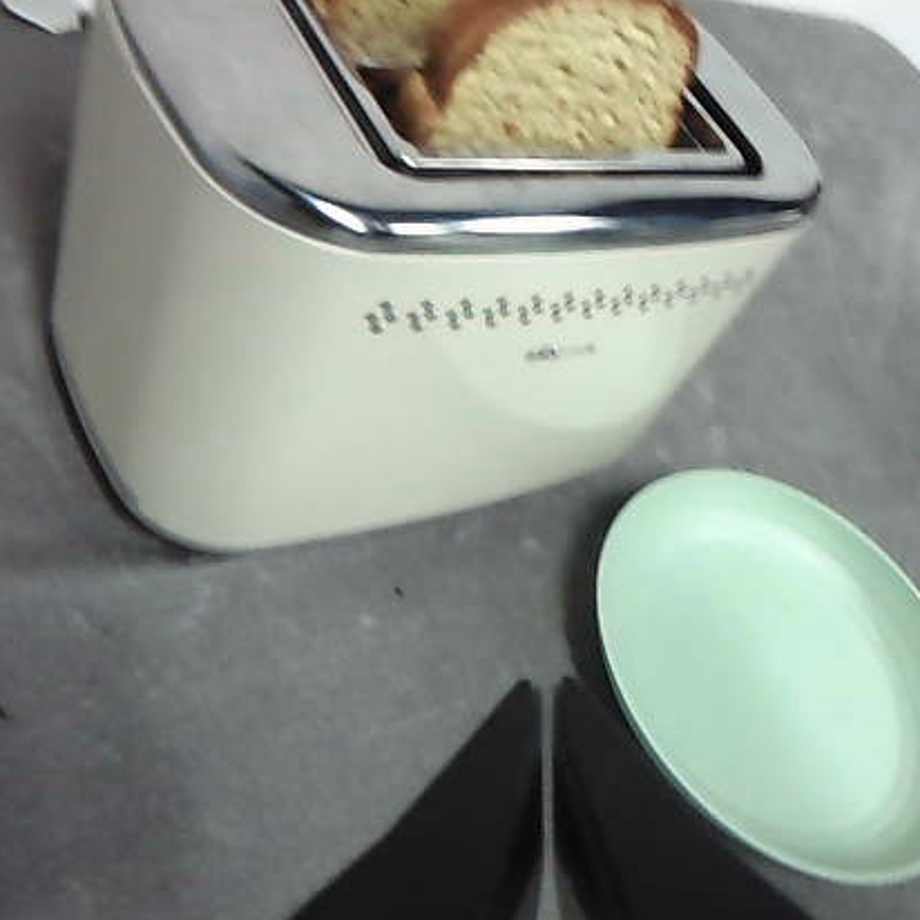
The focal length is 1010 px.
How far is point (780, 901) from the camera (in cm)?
7.6
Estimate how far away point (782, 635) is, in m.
0.50
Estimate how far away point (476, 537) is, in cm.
45.6
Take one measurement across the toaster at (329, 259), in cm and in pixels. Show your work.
Real size ≈ 24.7 cm
Edge pixels: (67, 195), (705, 351)
Size in the image = √((705 - 67)² + (351 - 195)²) = 657 px
